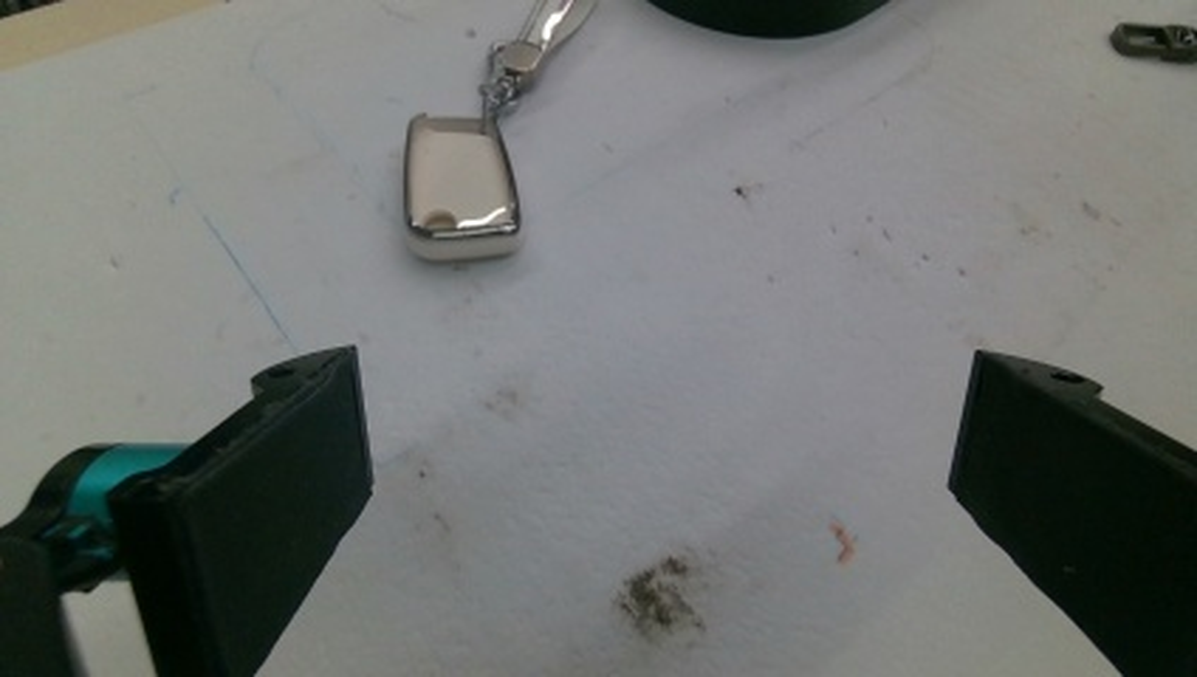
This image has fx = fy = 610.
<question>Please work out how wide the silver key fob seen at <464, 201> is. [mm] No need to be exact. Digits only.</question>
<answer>38</answer>
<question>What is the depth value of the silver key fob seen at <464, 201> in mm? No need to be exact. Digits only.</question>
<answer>220</answer>
